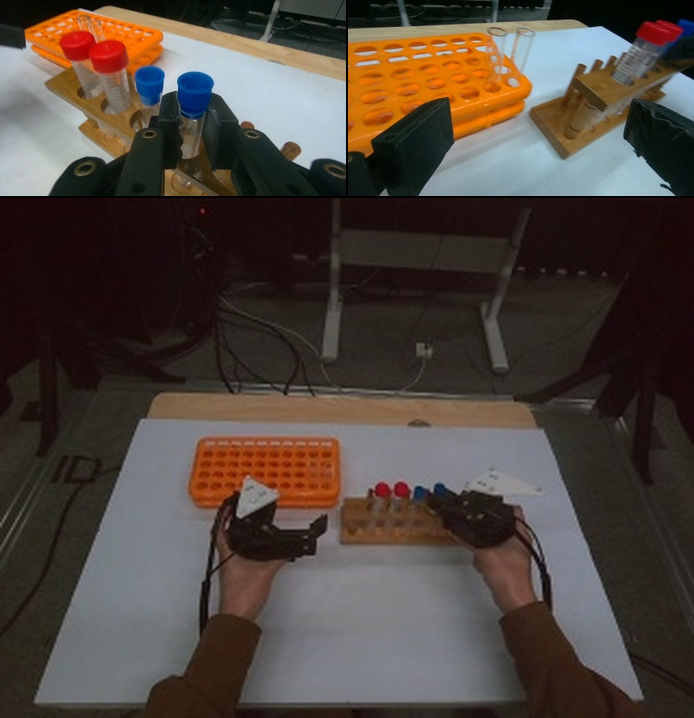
Tell me the distance from the viewpoint to the spot at <227, 158>.
77 mm
Quick check: how far is the end tube at pixel <194, 110> from the spot at <227, 158>?
26 mm
How far is the end tube at pixel <194, 110> from where the picture was taken?
76 mm
Can you tell me which is farther away, the spot at <341, 140> or the spot at <279, 44>?
the spot at <279, 44>
Of the spot at <77, 105> and the spot at <234, 79>, which lies nearer to the camera?
the spot at <77, 105>
How far is the spot at <100, 58> from me, looking through this camera?
95 mm
I want to know how far the spot at <125, 96> is from the camera.
122 mm
